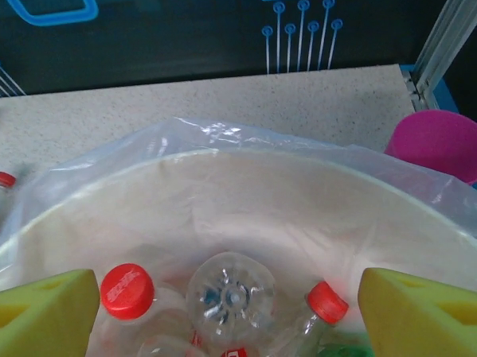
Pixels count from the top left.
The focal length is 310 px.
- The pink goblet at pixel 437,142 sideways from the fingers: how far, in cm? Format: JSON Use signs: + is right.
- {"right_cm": 20.6}
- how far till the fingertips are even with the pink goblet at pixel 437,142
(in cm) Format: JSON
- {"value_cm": 21.4}
